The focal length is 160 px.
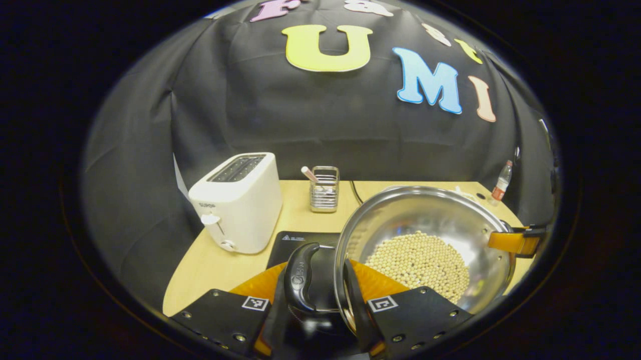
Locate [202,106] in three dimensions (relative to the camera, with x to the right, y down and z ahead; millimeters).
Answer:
(-471, -351, 436)

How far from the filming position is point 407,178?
2.112 ft

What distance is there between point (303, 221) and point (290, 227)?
41 mm

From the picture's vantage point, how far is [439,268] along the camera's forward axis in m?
0.17

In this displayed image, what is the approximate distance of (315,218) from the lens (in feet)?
1.39

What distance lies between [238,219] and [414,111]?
695 millimetres

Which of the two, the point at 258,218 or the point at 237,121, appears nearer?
the point at 258,218

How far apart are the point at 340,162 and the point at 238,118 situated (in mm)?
443

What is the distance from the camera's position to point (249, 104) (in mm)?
474

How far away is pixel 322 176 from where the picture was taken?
1.568 ft

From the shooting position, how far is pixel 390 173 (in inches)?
25.07

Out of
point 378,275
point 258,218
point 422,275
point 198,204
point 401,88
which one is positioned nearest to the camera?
point 378,275

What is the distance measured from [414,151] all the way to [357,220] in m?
0.56

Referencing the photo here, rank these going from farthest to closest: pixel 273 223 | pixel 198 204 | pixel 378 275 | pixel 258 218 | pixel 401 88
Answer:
pixel 401 88
pixel 273 223
pixel 258 218
pixel 198 204
pixel 378 275

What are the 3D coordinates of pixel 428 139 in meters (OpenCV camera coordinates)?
(0.462, -0.211, 0.545)

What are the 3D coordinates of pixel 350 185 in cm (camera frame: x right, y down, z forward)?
(11.3, 0.8, 59.1)

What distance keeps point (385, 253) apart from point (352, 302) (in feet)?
0.56

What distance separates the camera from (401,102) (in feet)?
1.58

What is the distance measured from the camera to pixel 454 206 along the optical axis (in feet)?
0.71

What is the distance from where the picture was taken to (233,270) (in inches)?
9.68

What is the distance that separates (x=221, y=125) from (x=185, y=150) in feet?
0.75

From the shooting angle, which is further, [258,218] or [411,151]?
[411,151]

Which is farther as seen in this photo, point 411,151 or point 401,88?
point 411,151
